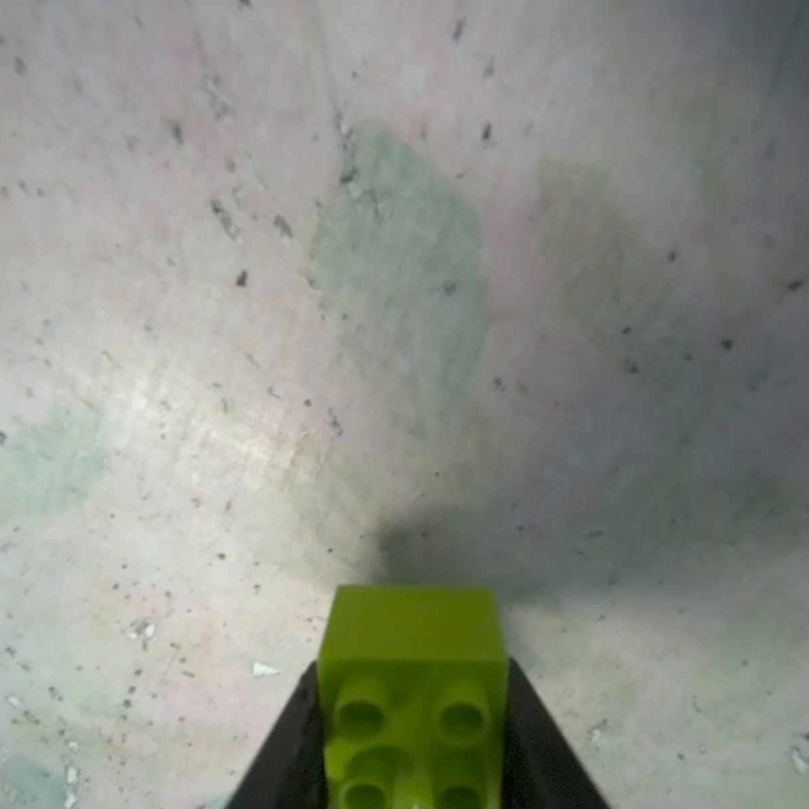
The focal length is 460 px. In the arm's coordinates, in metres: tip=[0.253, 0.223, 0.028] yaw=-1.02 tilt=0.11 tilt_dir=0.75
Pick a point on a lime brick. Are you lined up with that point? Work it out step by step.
Lime brick: at (414, 693)
Where the gripper would land: (404, 677)
Error right in the image ~ 0.002 m
Error up in the image ~ 0.011 m (as if seen from straight overhead; perspective puts the point's pixel below the landing spot)
Image right, in the arm's axes = (cos(yaw), sin(yaw)) = (cos(-1.02), sin(-1.02)) = (0.523, -0.852)
Image up, in the arm's axes = (-sin(yaw), cos(yaw)) = (0.852, 0.523)
Move = error right * image right + error up * image up = 0.002 * (0.523, -0.852) + 0.011 * (0.852, 0.523) = (0.010, 0.004) m
Target = tip + move = (0.253, 0.223) + (0.010, 0.004) = (0.263, 0.227) m
Length of the move = sqrt(0.010**2 + 0.004**2) = 0.011 m
Lined up (within 0.02 m)? 0.011 < 0.02, so yes
